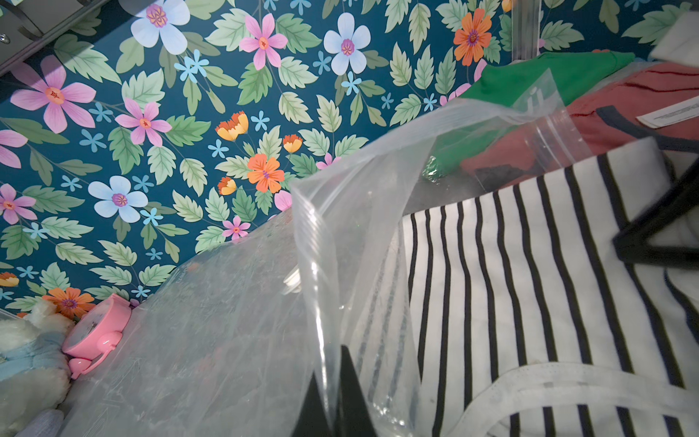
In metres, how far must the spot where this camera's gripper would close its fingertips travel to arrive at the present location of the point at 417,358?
0.133

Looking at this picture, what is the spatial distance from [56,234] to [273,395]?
504 mm

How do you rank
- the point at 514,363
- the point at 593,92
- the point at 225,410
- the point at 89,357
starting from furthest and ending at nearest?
the point at 89,357 > the point at 593,92 > the point at 225,410 > the point at 514,363

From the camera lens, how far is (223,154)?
45.9cm

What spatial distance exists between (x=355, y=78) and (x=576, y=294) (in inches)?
17.16

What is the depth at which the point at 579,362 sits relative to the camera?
0.470ft

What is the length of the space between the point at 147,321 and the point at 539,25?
2.964ft

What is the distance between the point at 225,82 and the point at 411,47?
0.341 metres

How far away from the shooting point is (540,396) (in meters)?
0.145

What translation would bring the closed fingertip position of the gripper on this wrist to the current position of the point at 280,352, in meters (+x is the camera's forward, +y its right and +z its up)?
(0.190, -0.068, -0.095)

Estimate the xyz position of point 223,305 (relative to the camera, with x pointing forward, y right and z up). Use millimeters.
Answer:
(388, -182, -127)

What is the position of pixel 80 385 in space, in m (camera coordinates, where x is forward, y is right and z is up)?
(0.414, -0.441, -0.266)

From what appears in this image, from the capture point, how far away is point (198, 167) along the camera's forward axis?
0.459m

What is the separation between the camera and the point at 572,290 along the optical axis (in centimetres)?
15.9

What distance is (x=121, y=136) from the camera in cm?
40.6

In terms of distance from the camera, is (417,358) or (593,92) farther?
(593,92)

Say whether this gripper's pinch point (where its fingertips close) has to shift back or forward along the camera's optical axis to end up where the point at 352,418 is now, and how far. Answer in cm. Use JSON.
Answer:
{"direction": "back", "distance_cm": 3.2}

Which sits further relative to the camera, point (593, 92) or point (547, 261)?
point (593, 92)

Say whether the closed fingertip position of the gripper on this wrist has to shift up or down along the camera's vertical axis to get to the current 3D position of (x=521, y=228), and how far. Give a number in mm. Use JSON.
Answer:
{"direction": "up", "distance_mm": 44}

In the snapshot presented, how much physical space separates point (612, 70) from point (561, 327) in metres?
0.388

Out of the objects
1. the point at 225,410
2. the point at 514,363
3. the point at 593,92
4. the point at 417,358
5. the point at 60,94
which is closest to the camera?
the point at 514,363

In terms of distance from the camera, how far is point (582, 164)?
0.171 m

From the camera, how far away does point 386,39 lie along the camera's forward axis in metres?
0.438

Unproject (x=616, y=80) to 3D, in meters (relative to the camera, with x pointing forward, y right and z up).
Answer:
(0.322, 0.369, 0.173)

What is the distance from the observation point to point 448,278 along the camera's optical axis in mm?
221

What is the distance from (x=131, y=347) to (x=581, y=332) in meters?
0.595
